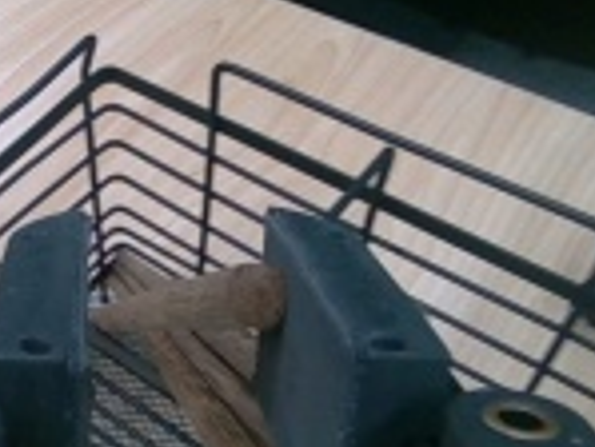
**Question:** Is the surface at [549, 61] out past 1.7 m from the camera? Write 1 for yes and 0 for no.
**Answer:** 0

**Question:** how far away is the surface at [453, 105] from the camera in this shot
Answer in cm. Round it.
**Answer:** Close to 48 cm.

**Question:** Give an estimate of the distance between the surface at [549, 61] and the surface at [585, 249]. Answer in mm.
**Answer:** I'd say 1008 mm.

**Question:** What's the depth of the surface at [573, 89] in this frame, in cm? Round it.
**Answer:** Depth: 140 cm.

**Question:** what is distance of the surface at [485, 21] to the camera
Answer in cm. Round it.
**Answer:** About 131 cm from the camera.

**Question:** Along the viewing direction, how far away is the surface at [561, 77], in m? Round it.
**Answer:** Estimated at 1.40 m.

